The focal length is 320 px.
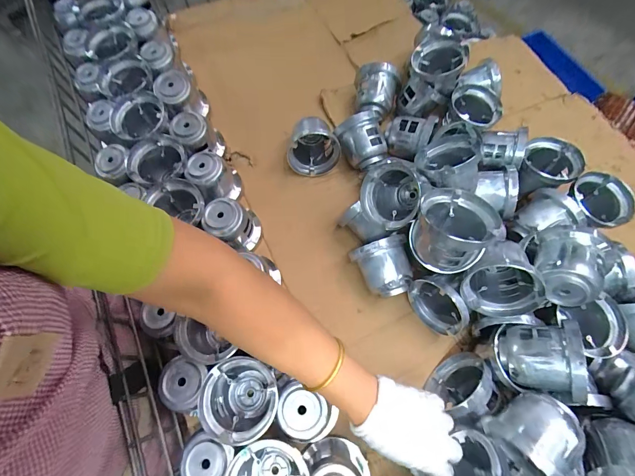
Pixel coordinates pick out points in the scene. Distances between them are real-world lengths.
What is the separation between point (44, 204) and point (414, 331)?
472 mm

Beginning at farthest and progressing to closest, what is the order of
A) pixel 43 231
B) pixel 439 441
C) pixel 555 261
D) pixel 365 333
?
1. pixel 365 333
2. pixel 555 261
3. pixel 439 441
4. pixel 43 231

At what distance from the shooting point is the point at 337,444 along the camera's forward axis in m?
0.423

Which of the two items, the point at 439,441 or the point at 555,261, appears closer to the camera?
the point at 439,441

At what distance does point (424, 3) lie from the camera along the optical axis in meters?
0.842

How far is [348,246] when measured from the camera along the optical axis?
545 mm

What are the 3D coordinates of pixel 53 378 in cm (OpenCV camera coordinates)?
(-17.5, 9.3, 21.0)

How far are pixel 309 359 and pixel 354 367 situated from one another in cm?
5.9

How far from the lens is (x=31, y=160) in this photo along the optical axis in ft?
0.568

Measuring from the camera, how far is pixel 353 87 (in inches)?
26.24

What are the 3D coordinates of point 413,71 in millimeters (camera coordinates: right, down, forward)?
(181, -316, 599)

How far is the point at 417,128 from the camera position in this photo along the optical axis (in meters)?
0.563

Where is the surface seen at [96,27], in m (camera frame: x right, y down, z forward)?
(-0.424, -0.403, 0.609)

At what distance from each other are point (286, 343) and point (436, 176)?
0.329 metres

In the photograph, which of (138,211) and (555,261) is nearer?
(138,211)

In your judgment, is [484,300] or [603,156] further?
[603,156]

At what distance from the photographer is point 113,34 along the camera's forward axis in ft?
1.960

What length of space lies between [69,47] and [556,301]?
3.073 ft

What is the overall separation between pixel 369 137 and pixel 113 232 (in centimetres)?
43.9

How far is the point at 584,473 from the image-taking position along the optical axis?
1.150ft

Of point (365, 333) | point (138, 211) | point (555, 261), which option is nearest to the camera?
point (138, 211)

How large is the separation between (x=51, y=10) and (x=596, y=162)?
43.32 inches

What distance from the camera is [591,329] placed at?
1.466 ft
